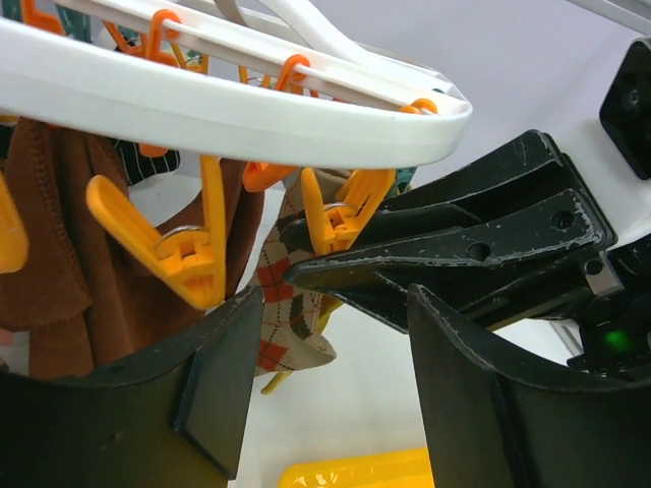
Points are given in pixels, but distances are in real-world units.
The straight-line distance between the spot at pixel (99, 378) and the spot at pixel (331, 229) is 10.6 cm.
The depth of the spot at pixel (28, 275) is 26.4 cm.
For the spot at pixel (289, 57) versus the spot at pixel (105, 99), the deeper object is the spot at pixel (289, 57).
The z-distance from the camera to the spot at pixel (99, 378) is 6.6 cm.
